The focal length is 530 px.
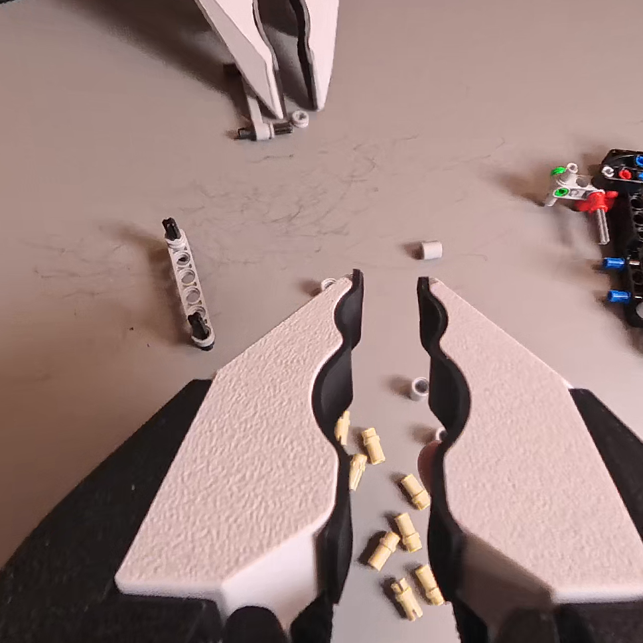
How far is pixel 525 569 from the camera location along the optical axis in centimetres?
6.2

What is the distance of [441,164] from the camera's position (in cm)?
24.5

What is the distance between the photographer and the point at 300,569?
0.070 metres

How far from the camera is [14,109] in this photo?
0.256 metres

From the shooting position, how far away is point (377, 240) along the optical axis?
0.228m

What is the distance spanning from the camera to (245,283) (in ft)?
0.720

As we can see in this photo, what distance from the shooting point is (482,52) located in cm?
27.8

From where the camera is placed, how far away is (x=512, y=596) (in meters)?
0.064

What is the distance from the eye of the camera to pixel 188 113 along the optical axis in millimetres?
257

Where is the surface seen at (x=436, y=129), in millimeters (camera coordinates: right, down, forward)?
(59, -93, 254)

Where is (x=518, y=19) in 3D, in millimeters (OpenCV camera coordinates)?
(114, -170, 289)
